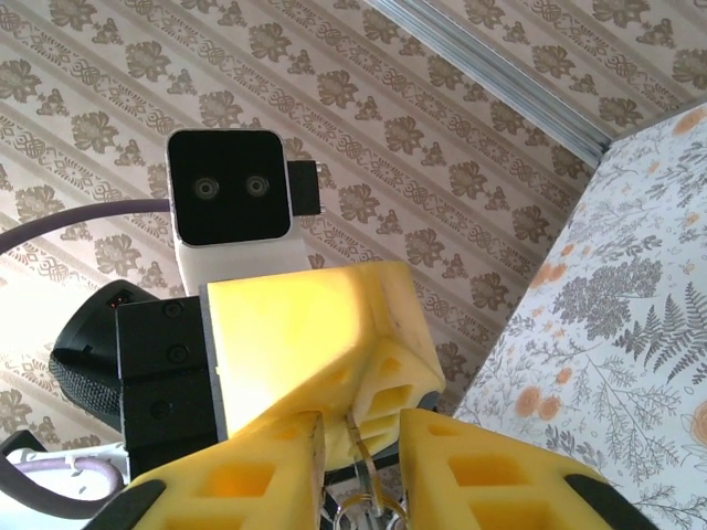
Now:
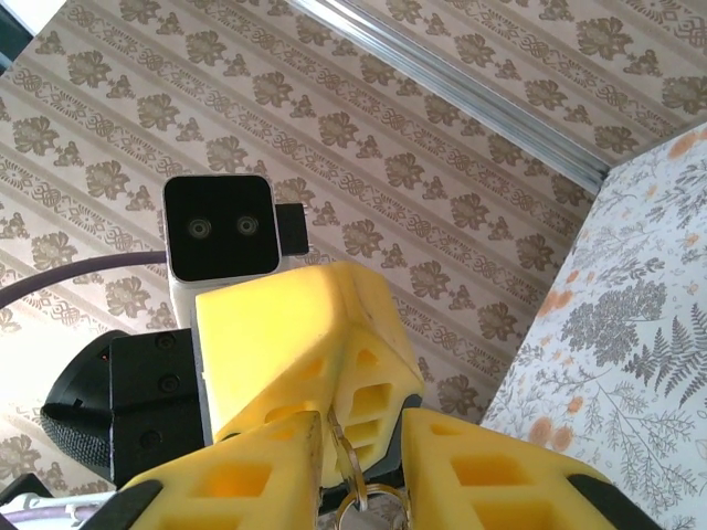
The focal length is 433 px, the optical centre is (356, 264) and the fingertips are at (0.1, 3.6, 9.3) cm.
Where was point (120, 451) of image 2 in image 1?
[131, 420]
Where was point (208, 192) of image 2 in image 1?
[216, 148]
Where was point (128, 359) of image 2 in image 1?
[135, 326]
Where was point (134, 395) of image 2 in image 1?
[142, 365]
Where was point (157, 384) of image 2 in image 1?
[165, 354]
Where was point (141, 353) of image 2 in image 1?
[148, 321]
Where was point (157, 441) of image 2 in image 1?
[167, 411]
